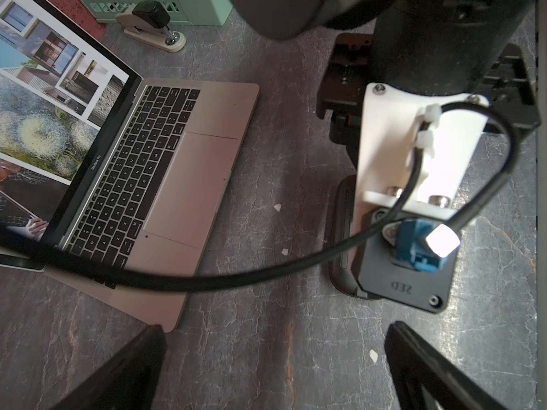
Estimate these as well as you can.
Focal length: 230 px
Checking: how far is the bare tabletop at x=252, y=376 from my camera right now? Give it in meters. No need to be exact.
Looks like 0.22m.
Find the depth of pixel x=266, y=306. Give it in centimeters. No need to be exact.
Depth: 23cm.
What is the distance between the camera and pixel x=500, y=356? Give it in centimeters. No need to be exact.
18cm or so.
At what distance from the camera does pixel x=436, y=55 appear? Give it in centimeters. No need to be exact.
Pixel x=436, y=55 sits about 9cm away.
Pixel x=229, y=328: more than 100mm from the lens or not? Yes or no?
yes
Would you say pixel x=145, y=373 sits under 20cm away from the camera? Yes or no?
yes
